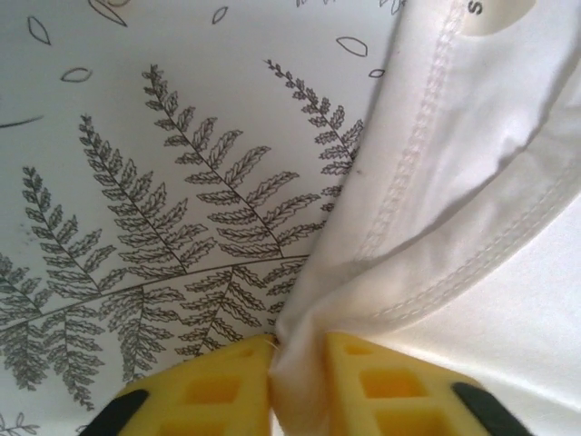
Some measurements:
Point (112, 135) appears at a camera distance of 8 cm.
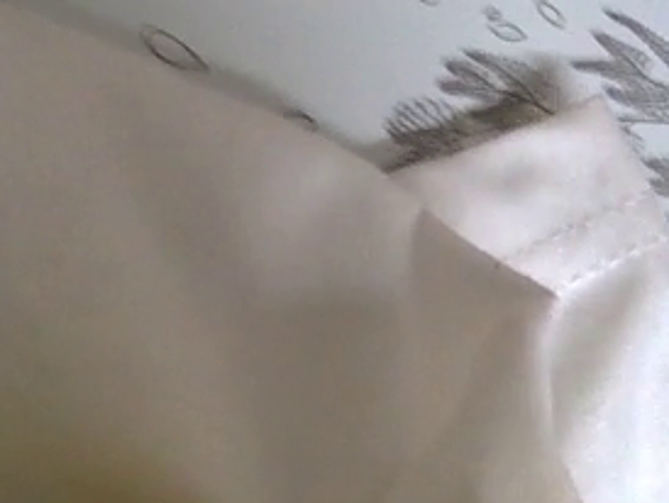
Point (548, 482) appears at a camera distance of 11 cm.
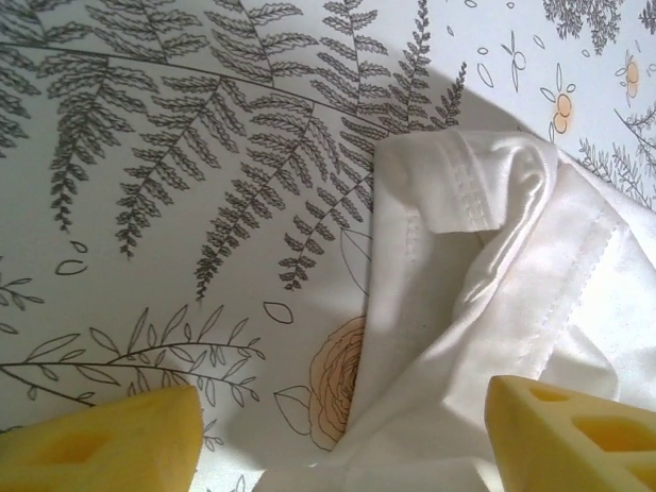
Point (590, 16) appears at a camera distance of 17 cm.
